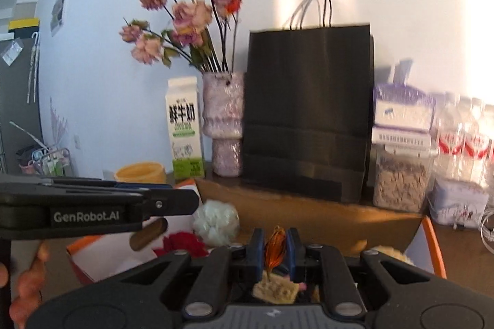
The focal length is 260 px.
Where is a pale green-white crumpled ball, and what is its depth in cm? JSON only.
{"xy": [216, 221], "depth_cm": 31.4}
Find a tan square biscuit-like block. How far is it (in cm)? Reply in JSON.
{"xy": [274, 292], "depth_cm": 17.6}
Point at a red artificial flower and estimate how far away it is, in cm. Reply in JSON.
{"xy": [182, 244], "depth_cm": 24.5}
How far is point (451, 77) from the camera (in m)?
0.402
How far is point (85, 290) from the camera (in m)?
0.052
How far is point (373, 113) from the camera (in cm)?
39.8
